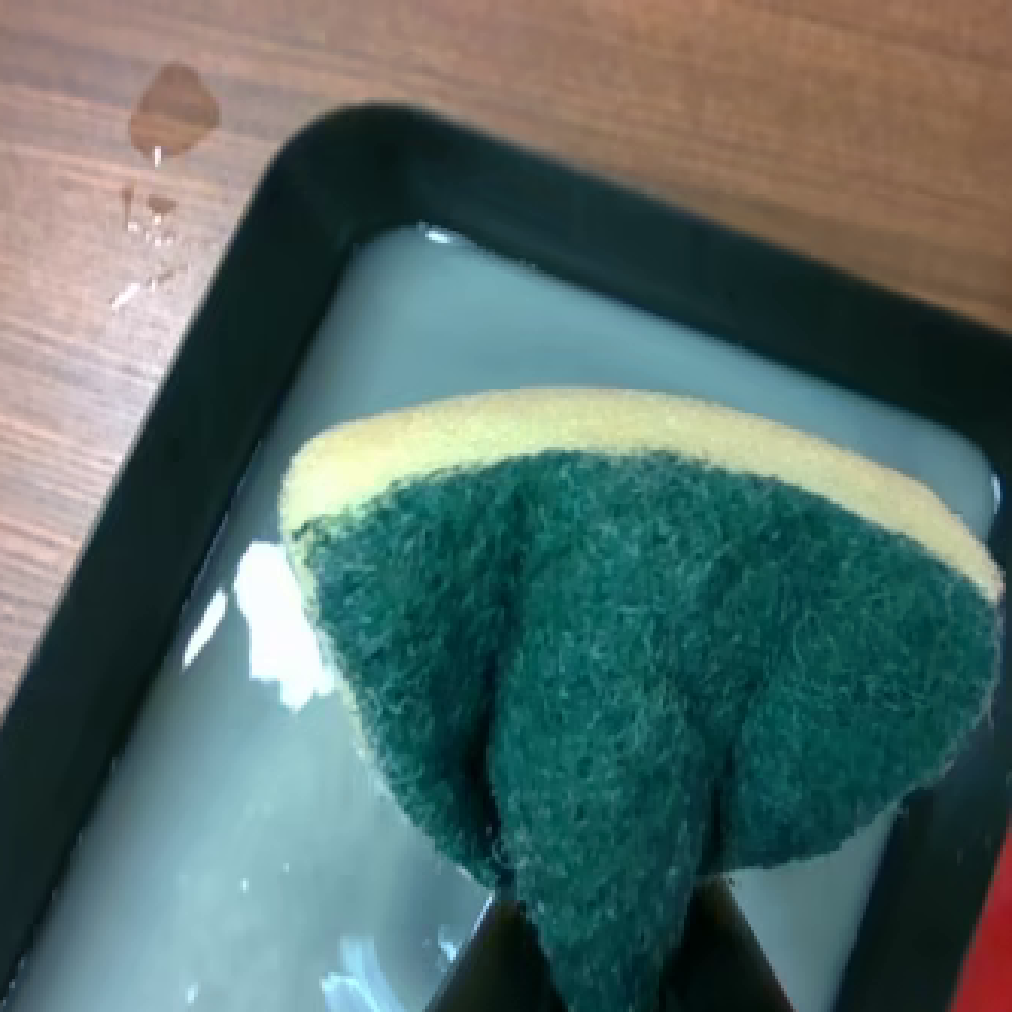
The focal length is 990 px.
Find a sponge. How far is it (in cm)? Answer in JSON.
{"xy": [654, 609], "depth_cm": 6.8}
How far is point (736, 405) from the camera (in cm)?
24.1
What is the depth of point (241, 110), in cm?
25.4
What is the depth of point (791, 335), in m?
0.23
